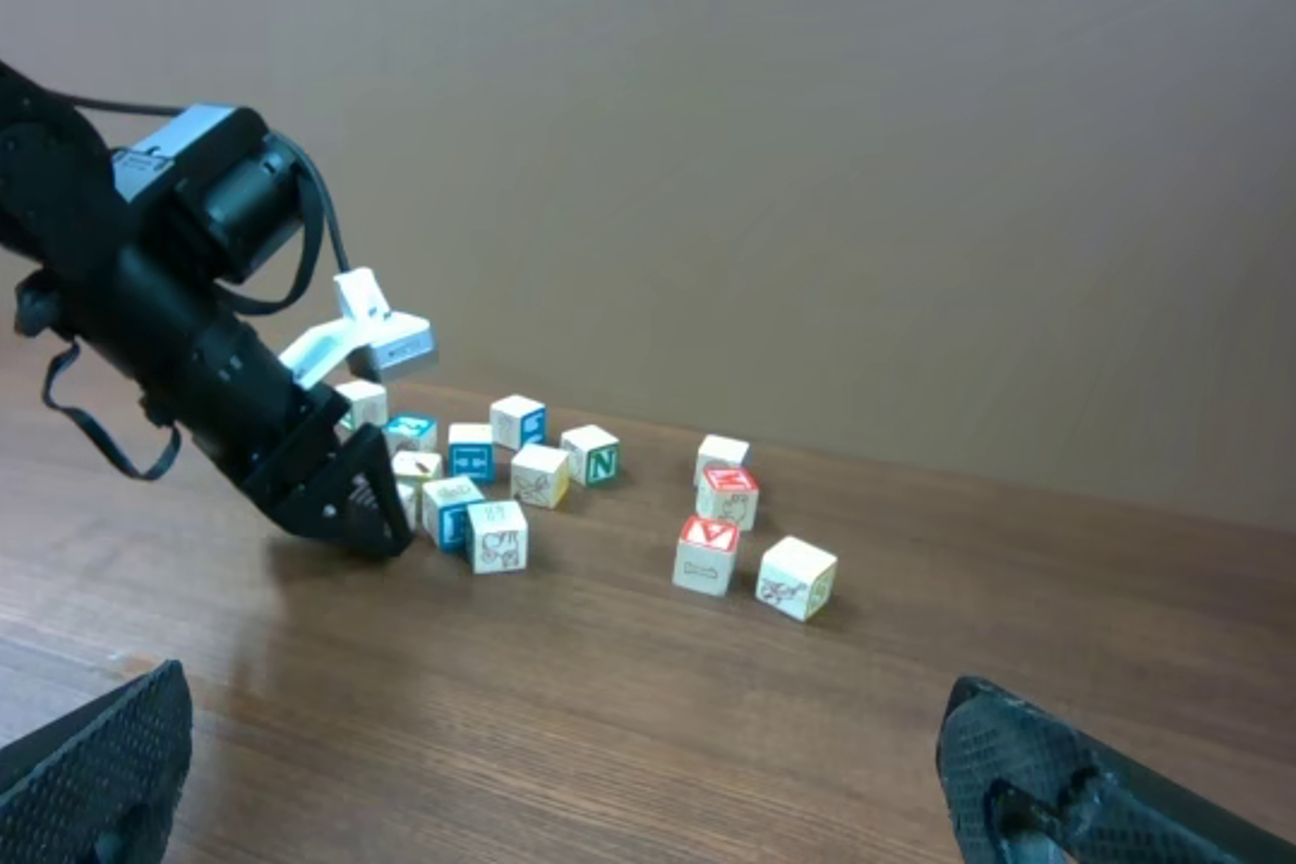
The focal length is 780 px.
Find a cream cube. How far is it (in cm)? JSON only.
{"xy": [795, 584], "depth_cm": 41.5}
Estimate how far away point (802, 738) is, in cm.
34.5
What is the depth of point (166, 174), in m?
0.327
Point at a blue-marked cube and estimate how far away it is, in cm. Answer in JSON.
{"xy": [517, 416], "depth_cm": 57.1}
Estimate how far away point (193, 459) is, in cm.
54.5
